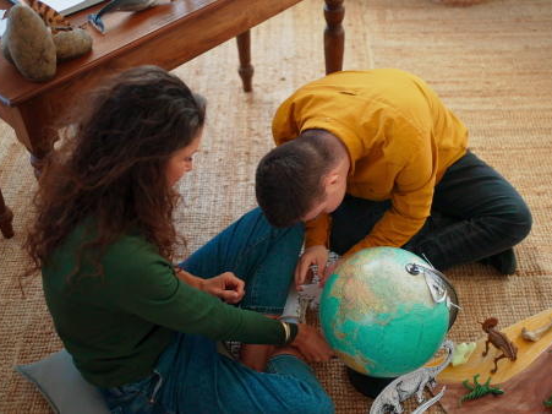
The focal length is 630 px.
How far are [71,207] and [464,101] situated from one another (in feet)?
6.17

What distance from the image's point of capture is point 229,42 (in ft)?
9.96

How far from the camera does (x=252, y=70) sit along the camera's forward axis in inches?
106

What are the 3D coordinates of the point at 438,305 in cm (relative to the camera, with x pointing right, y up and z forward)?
(36, -22, 139)

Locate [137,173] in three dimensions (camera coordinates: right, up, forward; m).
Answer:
(-0.26, 0.06, 1.22)

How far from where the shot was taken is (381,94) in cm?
161

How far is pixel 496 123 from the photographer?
2504mm

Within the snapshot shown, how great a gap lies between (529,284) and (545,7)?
1858 mm

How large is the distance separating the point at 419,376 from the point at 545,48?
1.94m

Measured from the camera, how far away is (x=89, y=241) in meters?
1.19

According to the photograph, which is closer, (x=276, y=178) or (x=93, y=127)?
(x=93, y=127)

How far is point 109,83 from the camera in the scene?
1.23m

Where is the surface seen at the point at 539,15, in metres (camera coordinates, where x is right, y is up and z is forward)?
(1.32, 0.96, 3.09)

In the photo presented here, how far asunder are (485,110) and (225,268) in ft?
4.68

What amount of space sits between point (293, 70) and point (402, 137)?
4.54ft

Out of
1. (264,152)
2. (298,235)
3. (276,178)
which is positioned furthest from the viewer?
(264,152)

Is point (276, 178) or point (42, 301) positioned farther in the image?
point (42, 301)

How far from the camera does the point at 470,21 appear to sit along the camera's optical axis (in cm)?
309

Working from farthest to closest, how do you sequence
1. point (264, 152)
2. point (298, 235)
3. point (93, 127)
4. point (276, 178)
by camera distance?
1. point (264, 152)
2. point (298, 235)
3. point (276, 178)
4. point (93, 127)

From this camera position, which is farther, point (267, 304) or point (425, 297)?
point (267, 304)

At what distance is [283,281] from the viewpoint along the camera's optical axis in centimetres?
167

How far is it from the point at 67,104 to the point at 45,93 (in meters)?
0.06

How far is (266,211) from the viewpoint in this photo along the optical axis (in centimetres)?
148
